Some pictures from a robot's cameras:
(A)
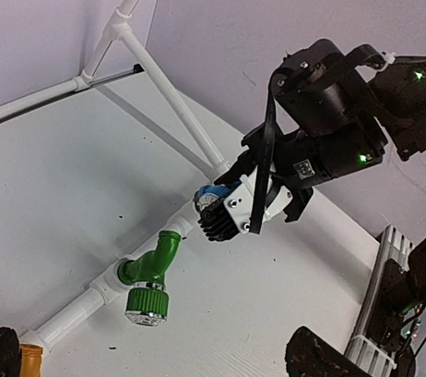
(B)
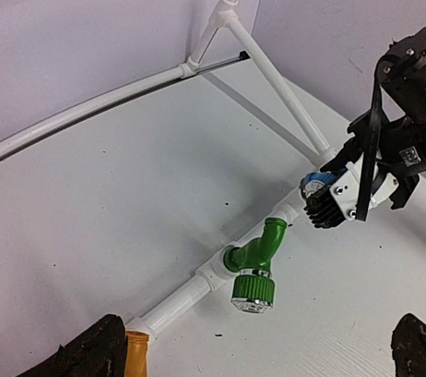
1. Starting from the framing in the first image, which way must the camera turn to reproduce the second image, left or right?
Left
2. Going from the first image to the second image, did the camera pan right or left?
Left
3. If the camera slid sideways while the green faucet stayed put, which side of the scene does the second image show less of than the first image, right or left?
Right
